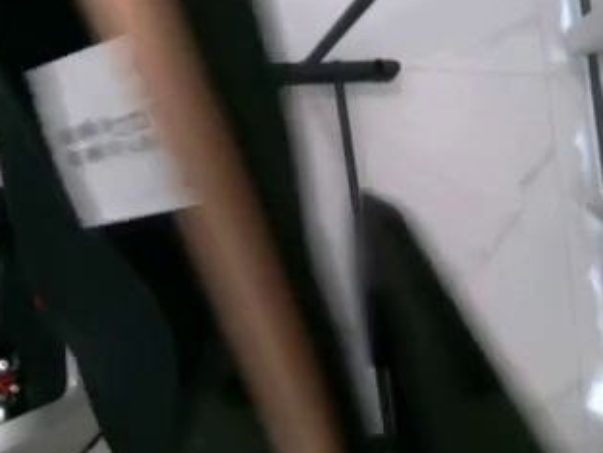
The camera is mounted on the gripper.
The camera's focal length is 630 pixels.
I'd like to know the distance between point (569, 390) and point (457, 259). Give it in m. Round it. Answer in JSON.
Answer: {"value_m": 0.4}
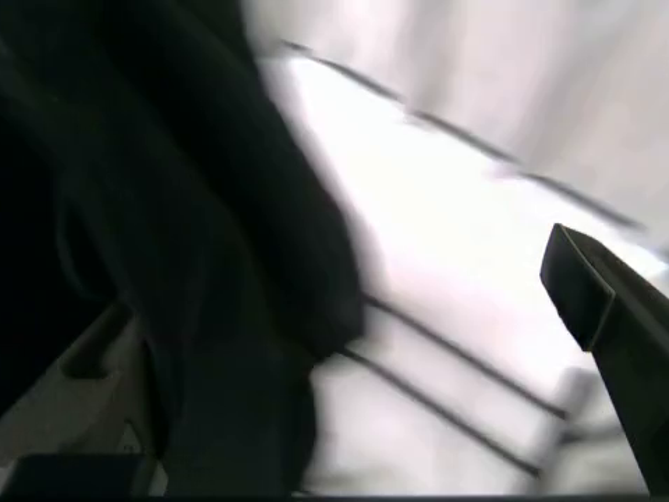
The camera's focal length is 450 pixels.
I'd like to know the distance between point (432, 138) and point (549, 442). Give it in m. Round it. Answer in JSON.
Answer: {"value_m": 0.9}
